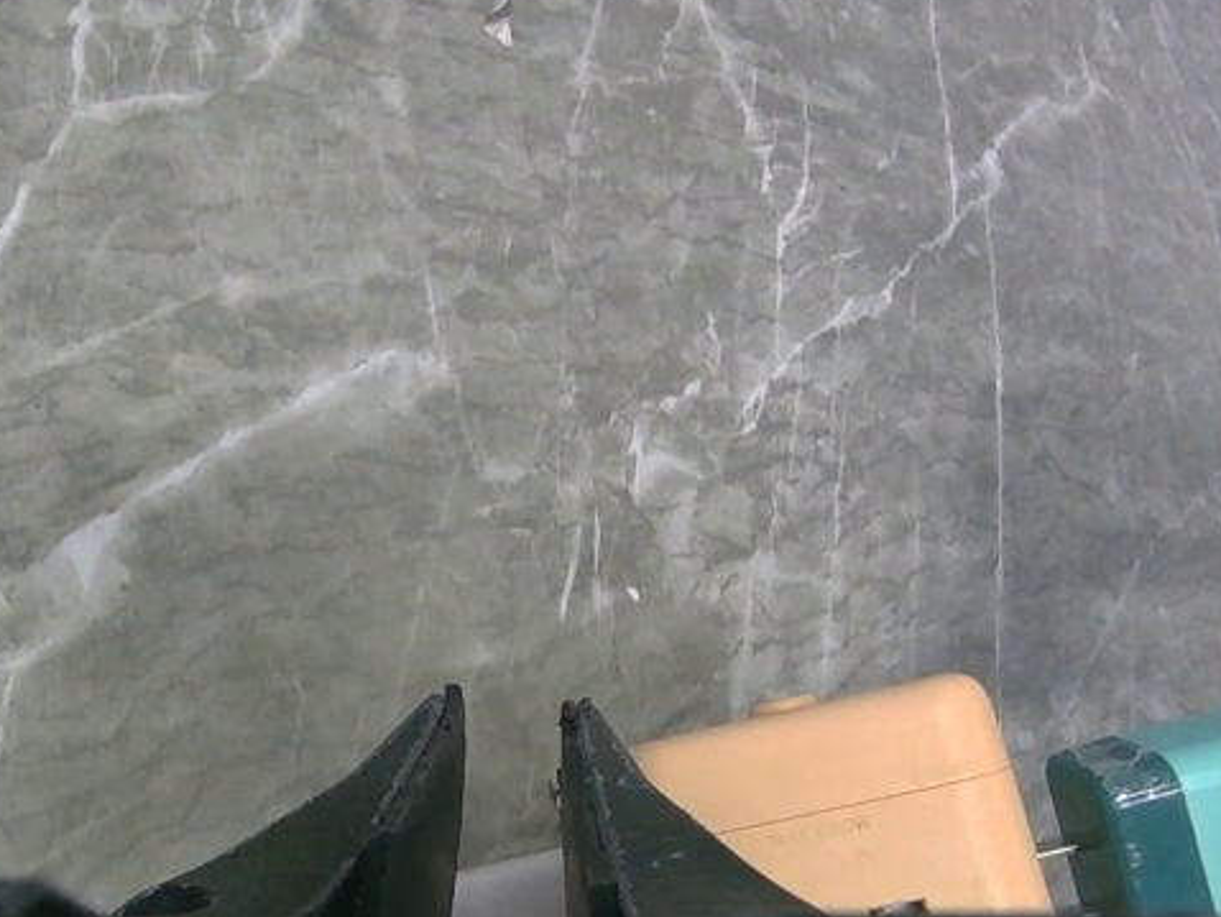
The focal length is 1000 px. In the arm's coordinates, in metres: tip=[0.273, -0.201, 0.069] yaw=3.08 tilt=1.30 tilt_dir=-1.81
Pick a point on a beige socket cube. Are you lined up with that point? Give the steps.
Beige socket cube: at (874, 800)
Where the gripper would land if it went straight down: (359, 780)
Error right in the picture ≈ 0.043 m
Error up in the picture ≈ -0.012 m
Picture right, in the arm's axes = (cos(yaw), sin(yaw)) = (cos(3.08), sin(3.08)) = (-0.998, 0.062)
Picture up, in the arm's axes = (-sin(yaw), cos(yaw)) = (-0.062, -0.998)
Move = error right × picture right + error up × picture up = 0.043 × (-0.998, 0.062) + (-0.012) × (-0.062, -0.998) = (-0.042, 0.015) m
Target = tip + move = (0.273, -0.201) + (-0.042, 0.015) = (0.231, -0.186) m
Length of the move = √((-0.042)² + 0.015²) = 0.045 m
Lined up (within 0.02 m)? 0.045 ≥ 0.02, so no
